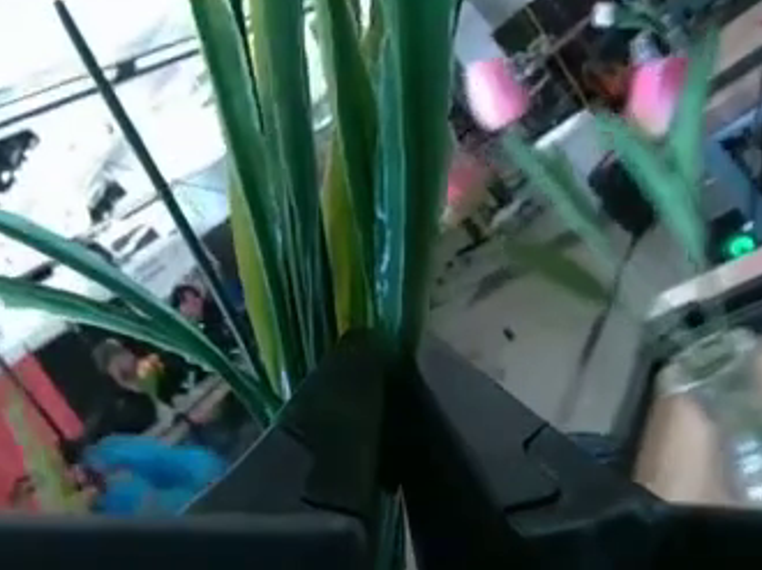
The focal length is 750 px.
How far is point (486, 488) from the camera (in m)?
0.064
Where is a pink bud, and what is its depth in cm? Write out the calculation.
Position in the image: (659, 75)
Opposite edges: (645, 131), (663, 59)
Apparent size = √((663 − 645)² + (131 − 59)²) = 74 px
Physical size ≈ 4.1 cm
Depth = focal length × physical size ÷ apparent size = 750 × 4.1 ÷ 74 = 41.6 cm
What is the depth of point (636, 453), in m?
0.633
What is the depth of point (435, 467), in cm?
7.9
